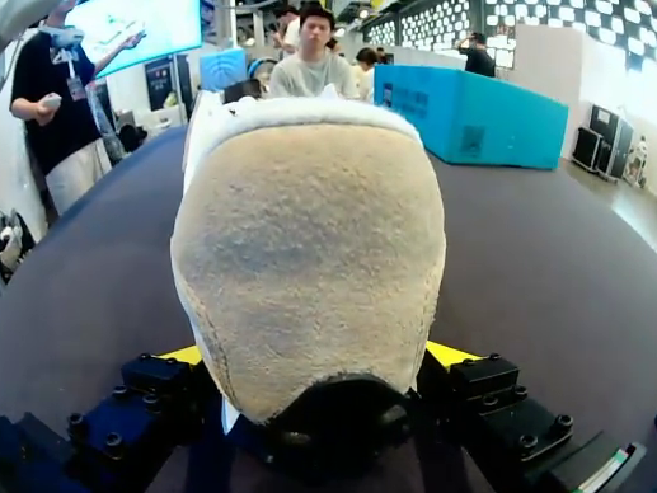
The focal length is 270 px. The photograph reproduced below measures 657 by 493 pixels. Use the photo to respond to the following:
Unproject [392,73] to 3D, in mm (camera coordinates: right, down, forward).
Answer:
(135, -361, 462)

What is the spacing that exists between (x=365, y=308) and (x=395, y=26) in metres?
6.999

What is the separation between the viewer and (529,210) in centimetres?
25.1

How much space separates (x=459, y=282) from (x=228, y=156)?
6.71 inches

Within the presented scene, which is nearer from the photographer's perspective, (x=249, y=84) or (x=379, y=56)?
(x=379, y=56)

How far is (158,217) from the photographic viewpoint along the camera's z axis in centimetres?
24.8

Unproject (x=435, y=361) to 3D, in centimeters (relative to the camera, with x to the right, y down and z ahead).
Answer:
(4.0, 4.3, 8.7)

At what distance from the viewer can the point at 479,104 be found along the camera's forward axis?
0.294m

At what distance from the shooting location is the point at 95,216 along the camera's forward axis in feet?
0.870

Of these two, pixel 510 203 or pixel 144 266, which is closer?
pixel 144 266

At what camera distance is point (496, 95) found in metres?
0.285

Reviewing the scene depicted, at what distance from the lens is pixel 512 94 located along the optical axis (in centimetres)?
28.4

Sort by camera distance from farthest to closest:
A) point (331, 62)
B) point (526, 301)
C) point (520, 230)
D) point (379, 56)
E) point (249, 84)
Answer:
point (249, 84) > point (379, 56) > point (331, 62) > point (520, 230) > point (526, 301)

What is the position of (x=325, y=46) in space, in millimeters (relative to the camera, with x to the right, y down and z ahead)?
(-7, -1155, 1229)

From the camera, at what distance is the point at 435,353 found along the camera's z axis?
0.096m

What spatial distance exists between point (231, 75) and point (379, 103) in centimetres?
274.1

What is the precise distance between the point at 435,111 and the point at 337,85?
1288 millimetres

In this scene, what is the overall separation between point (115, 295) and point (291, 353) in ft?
0.623

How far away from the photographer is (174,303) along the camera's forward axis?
0.516 ft

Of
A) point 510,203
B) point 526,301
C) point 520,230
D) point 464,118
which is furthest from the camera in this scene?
point 464,118

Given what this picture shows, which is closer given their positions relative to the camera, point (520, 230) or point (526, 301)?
point (526, 301)

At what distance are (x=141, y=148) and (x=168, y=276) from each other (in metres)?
0.608

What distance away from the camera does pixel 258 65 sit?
260.4 cm
